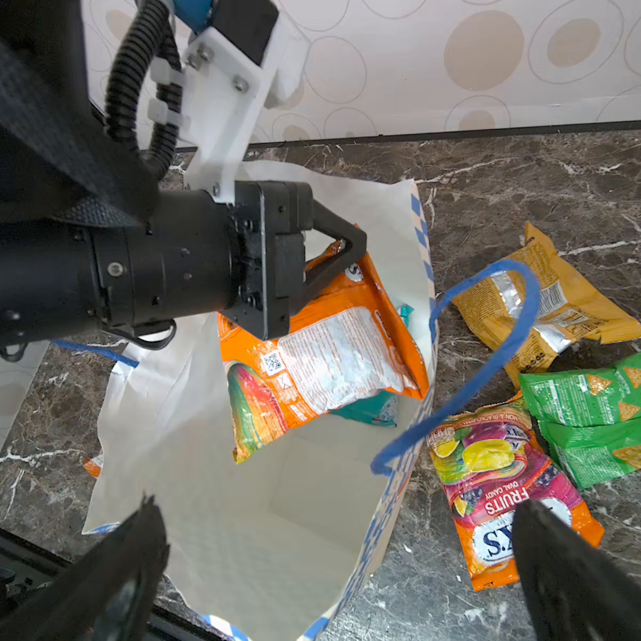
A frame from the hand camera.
False or true: from the camera, it is false that the orange packet @ (346, 354) is left of the yellow packet @ (578, 314)?
false
If every pixel's y were replaced by height minus y, which side would the green packet @ (610, 415) land on, left or right?
right
If a cord tied at the lens exactly reached the yellow packet @ (578, 314), would it be too short for the orange packet @ (346, 354)?
no
If this photo were rotated a quarter turn anticlockwise, which part would the green packet @ (610, 415) end up in, top or bottom?
top
Reading the photo right to left like a line of Arabic text, do you come to the yellow packet @ (578, 314) before or after the photo's centre?
before
